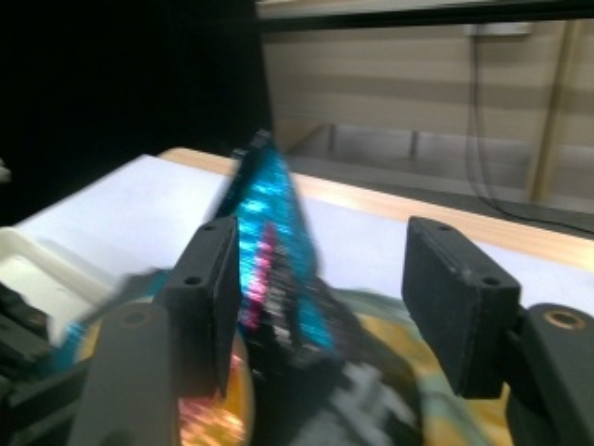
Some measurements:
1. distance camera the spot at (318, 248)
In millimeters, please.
around 409 millimeters
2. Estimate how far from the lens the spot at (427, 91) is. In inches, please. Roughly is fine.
around 55 inches
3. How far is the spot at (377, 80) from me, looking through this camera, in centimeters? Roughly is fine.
around 147 centimeters
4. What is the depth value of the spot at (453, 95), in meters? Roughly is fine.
around 1.35 meters
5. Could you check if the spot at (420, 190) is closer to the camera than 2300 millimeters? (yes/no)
yes
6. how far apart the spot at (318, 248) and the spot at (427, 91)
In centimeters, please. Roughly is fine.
around 118 centimeters
